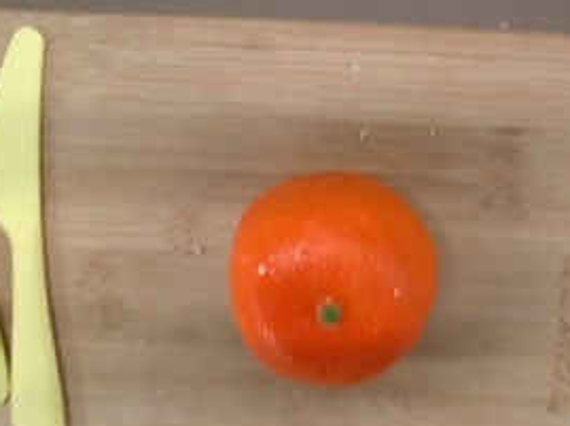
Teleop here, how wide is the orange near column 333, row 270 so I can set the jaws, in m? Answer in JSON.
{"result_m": 0.071}
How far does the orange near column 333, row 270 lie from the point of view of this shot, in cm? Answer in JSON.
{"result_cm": 26.9}
